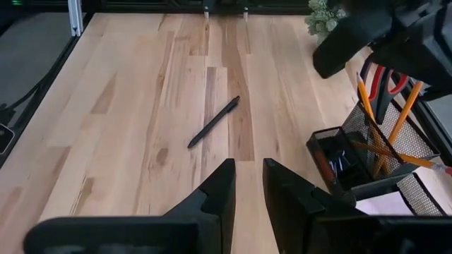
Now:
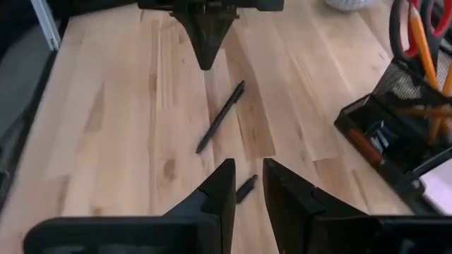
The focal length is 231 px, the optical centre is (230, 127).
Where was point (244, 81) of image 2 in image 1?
[238, 97]
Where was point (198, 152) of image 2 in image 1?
[189, 147]
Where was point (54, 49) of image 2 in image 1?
[75, 35]
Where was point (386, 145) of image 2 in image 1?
[341, 170]
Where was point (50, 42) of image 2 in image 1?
[73, 29]
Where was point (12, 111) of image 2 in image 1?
[26, 81]
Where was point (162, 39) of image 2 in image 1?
[175, 48]
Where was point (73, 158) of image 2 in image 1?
[76, 132]
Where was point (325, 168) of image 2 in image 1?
hidden
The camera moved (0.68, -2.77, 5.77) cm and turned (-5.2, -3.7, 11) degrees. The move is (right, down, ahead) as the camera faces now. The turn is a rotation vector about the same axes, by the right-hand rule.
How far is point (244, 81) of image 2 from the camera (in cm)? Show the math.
Match in image 1: (238, 97)
Lens distortion: small
Corrected for the turn = (238, 97) rotated by (5.2, 3.7, -11) degrees = (245, 73)
Shift in y = 73 - 81 = -8 px, too small to triangulate
Depth by eye ≈ 38.1 cm
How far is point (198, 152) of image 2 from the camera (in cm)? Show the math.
Match in image 1: (189, 147)
Lens distortion: small
Corrected for the turn = (189, 147) rotated by (5.2, 3.7, -11) degrees = (207, 132)
Shift in y = 132 - 152 = -20 px
Pixels from centre = 132 - 127 = 5 px
Depth = (focal length × move down - pixels from centre × move ahead) / shift = (231 × (-2.77) - 5 × 5.77) / (-20) = (-639.87 - 28.85) / (-20) = -668.72 / (-20) = 33.4 cm
